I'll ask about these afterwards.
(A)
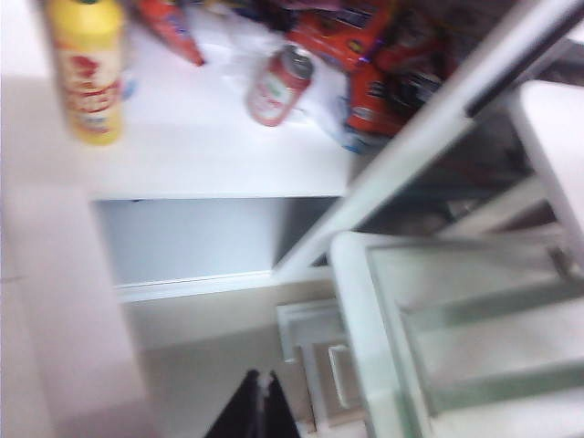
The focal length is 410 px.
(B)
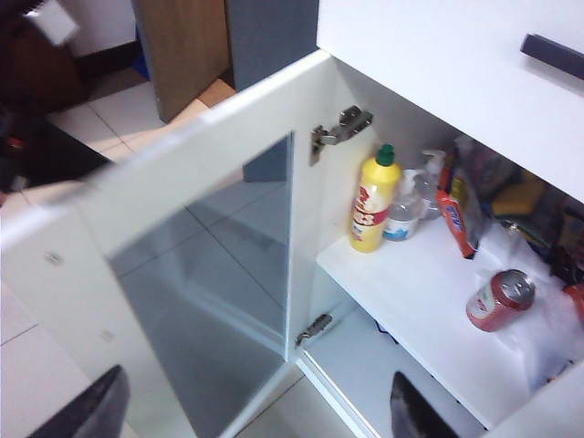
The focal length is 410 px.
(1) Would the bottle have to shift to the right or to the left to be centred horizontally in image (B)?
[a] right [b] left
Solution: [b] left
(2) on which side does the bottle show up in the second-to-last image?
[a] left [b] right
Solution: [a] left
